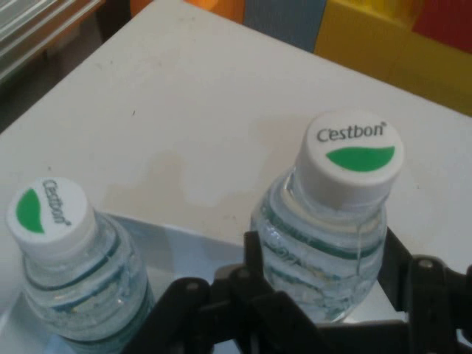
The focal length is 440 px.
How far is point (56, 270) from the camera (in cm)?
19.8
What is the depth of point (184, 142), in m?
0.459
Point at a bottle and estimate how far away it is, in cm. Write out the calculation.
Pixel: (87, 289)
Endpoints: (33, 310), (116, 222)
Size in pixels = sqrt((116 - 33)^2 + (310 - 222)^2) = 121 px
Physical size ≈ 5.8 cm
Depth = focal length * physical size / size in pixels = 440 * 5.8 / 121 = 21.1 cm
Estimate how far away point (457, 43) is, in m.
0.688
